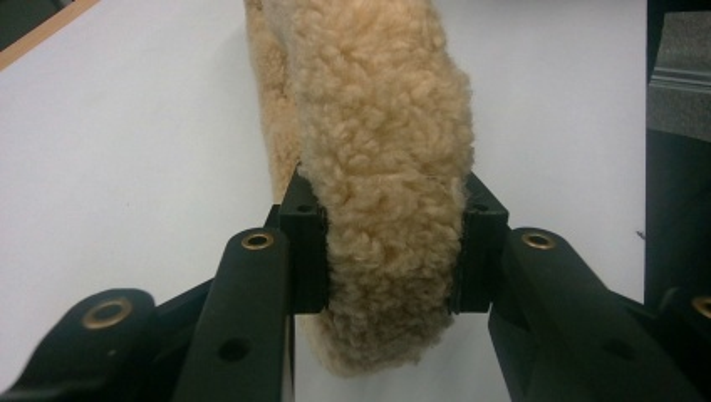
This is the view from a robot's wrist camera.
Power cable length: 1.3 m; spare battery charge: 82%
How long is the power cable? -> The power cable is 1.3 m long.
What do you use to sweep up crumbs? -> A broom and dustpan.
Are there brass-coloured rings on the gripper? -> Yes, there are.
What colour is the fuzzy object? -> The fuzzy object is tan.
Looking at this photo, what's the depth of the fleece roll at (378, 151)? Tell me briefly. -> About 3.2 in.
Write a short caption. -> A robot gripper holds a fuzzy object above a pale surface.
